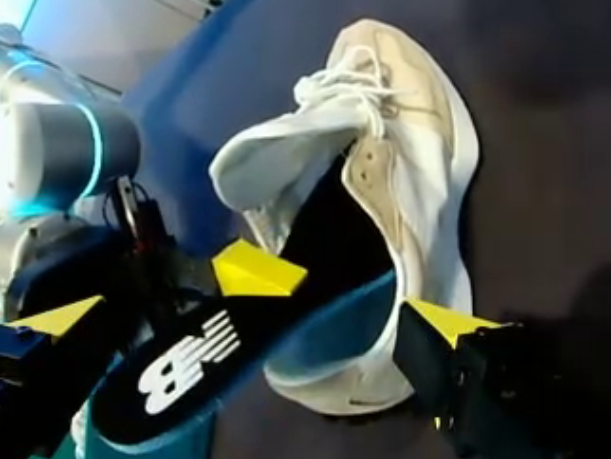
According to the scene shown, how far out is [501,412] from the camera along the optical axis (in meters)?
0.065

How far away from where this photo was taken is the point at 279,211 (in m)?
0.233

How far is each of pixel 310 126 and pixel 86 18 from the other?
240.9 centimetres

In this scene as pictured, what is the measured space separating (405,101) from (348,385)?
0.170m

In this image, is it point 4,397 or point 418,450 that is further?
point 418,450

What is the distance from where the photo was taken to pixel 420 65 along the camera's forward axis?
25.0 cm

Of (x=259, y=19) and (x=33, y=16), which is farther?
(x=33, y=16)

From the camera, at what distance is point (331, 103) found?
0.219 metres

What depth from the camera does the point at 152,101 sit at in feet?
2.604

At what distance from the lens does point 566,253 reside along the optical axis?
0.204m

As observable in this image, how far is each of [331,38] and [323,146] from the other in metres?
0.251

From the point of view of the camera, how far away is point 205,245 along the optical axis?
19.20 inches

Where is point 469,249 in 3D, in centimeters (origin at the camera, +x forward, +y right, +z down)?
(25.3, 10.9, 1.7)

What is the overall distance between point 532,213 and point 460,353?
0.587 feet

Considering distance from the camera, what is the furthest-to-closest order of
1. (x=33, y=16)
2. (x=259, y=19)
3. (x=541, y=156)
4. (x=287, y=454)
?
(x=33, y=16) → (x=259, y=19) → (x=287, y=454) → (x=541, y=156)

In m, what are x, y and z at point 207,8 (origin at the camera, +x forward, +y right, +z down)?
(2.454, -0.670, -1.545)

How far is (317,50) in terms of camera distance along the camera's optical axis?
41.3cm

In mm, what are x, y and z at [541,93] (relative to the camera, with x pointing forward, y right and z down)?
(228, 164, -82)

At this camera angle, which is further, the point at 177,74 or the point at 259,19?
the point at 177,74

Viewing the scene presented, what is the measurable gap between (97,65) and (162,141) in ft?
5.711

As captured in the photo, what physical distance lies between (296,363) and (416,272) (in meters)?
0.074

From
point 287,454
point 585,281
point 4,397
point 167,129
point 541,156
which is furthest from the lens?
point 167,129

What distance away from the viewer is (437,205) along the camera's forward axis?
0.219 meters
